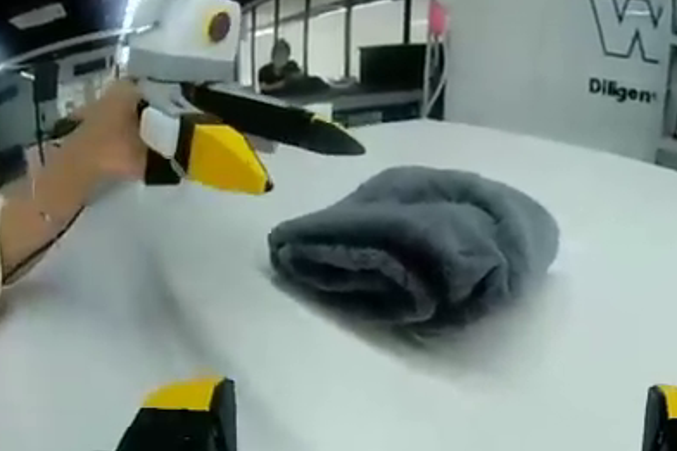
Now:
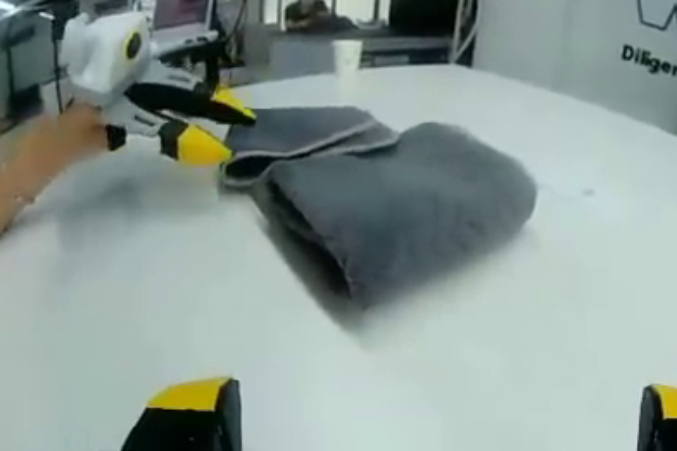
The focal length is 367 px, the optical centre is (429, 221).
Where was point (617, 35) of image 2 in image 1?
[582, 69]
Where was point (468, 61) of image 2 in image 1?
[439, 113]
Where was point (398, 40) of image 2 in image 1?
[369, 97]
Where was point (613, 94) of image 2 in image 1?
[584, 128]
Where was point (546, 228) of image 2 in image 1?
hidden
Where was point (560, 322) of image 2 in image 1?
[527, 362]
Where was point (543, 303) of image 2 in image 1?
[509, 346]
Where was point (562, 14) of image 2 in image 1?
[527, 55]
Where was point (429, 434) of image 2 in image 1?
out of view
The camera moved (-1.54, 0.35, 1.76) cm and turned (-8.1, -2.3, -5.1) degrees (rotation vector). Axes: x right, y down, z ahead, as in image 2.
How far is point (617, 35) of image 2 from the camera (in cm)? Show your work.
Match in image 1: (582, 69)
Lens distortion: too large to triangulate
Depth by eye ≈ 202.6 cm
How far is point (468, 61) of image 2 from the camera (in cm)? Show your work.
Match in image 1: (439, 113)
Lens distortion: too large to triangulate
Depth by eye ≈ 270.7 cm
